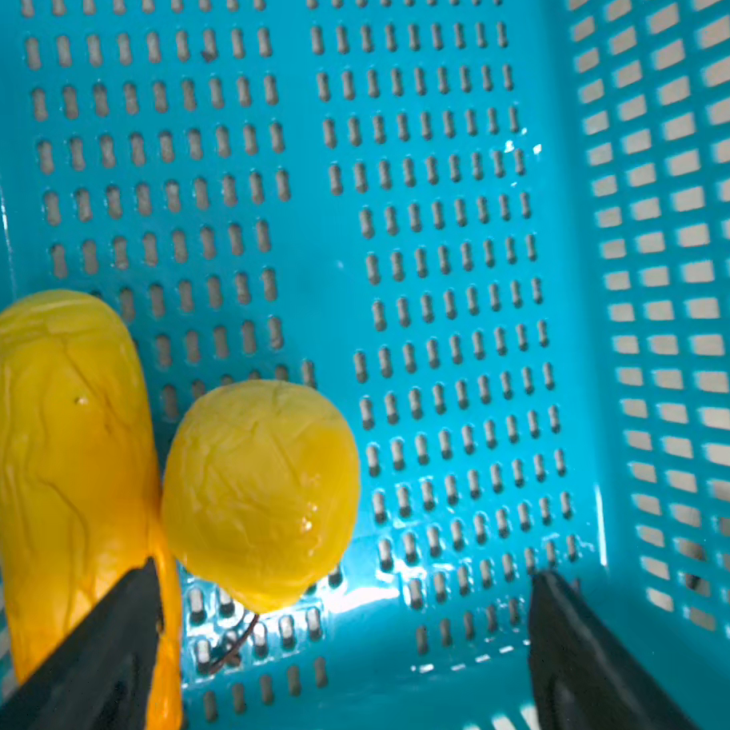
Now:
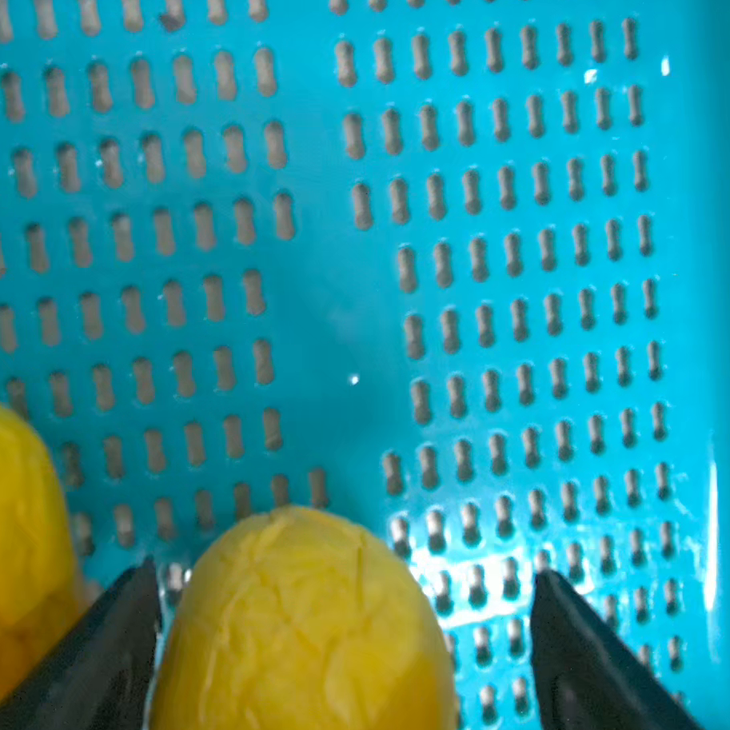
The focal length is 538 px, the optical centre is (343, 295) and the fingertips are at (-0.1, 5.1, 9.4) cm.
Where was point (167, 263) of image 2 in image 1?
[204, 214]
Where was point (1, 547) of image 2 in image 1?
[114, 370]
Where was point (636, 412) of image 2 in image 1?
[533, 369]
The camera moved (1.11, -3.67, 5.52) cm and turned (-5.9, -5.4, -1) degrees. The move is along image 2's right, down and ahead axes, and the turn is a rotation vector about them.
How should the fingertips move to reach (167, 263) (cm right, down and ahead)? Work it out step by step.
Same point in image 1: (204, 214)
Lens distortion: small
With the camera's turn undone = (204, 214) rotated by (5.9, 5.4, 1) degrees = (257, 156)
Disparity in y = 156 - 263 = -107 px
Pixels from centre = 156 - 295 = -139 px
Depth = (focal length × move down - pixels from centre × move ahead) / disparity = (538 × (-3.67) - (-139) × 5.52) / (-107) = (-1974.46 - (-767.28)) / (-107) = -1207.18 / (-107) = 11.3 cm
Right of the camera = (x - centre x) × depth / focal length = (167 - 343) × 11.3 / 538 = -3.7 cm
Down from the camera = (y - centre y) × depth / focal length = (263 - 295) × 11.3 / 538 = -0.7 cm
From the fingertips = (right, down, depth) - fingertips = (-3.7, -0.7, 11.3) - (-0.1, 5.1, 9.4) = (-3.6, -5.8, 1.9) cm
Would closing now pinch that exact spot? no
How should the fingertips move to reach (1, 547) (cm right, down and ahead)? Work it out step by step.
Same point in image 1: (114, 370)
Lens distortion: small
With the camera's turn undone = (114, 370) rotated by (5.9, 5.4, 1) degrees = (173, 309)
Disparity in y = 309 - 547 = -238 px
Pixels from centre = 309 - 295 = 14 px
Depth = (focal length × move down - pixels from centre × move ahead) / disparity = (538 × (-3.67) - 14 × 5.52) / (-238) = (-1974.46 - 77.28) / (-238) = -2051.74 / (-238) = 8.6 cm
Right of the camera ≈ -5.5 cm
Down from the camera ≈ 3.8 cm
From the fingertips = (right, down, depth) - fingertips = (-5.5, 3.8, 8.6) - (-0.1, 5.1, 9.4) = (-5.4, -1.3, -0.8) cm
Would closing now pinch that exact spot? no
